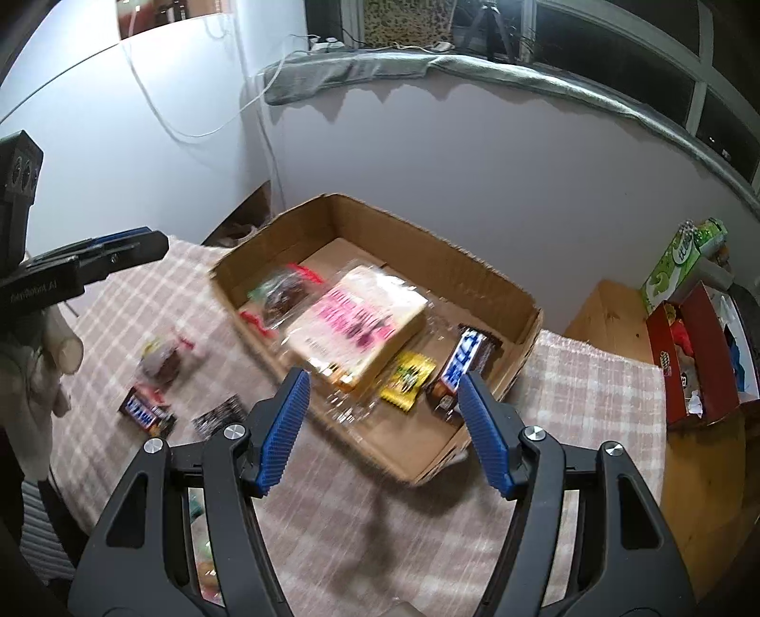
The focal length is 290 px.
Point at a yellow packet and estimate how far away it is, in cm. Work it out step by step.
Pixel: (413, 369)
Edge pixels: (393, 371), (421, 387)
Span in the image = √((421 − 393)² + (387 − 371)²) = 32 px
Actual span ≈ 2.5 cm
Distance from the camera = focal length × actual span / span in the image = 290 × 2.5 / 32 = 22.7 cm
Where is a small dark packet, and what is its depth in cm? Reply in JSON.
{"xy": [231, 412], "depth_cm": 21.7}
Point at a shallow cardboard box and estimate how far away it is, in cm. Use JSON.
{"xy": [331, 230], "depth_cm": 34.4}
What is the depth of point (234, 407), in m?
0.222
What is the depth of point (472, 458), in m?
0.194
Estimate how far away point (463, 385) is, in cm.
11.1
